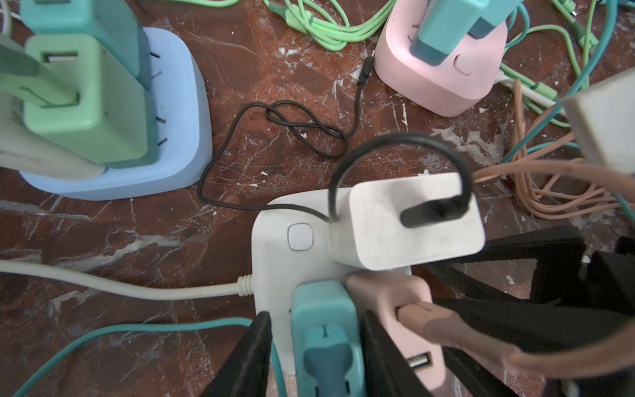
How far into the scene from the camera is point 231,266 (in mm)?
156

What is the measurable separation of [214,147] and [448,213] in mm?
159

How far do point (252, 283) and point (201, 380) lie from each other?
0.235 feet

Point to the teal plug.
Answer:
(322, 309)

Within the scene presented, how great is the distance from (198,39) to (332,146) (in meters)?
0.14

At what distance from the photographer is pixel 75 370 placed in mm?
134

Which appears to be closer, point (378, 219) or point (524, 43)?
point (378, 219)

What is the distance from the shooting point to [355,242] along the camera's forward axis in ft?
0.27

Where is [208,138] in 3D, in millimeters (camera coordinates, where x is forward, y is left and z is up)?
(155, 75, 38)

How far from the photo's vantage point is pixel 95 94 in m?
0.09

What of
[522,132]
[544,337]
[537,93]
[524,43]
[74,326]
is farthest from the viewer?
[524,43]

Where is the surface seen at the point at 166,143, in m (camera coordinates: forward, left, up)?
(0.134, 0.090, 0.030)

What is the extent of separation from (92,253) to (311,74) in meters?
0.20

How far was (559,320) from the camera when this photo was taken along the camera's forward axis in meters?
0.08

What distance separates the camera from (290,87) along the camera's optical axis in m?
0.18

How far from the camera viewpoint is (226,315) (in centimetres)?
15.0

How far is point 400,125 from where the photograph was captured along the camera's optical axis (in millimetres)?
194

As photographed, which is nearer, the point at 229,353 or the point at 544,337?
the point at 544,337
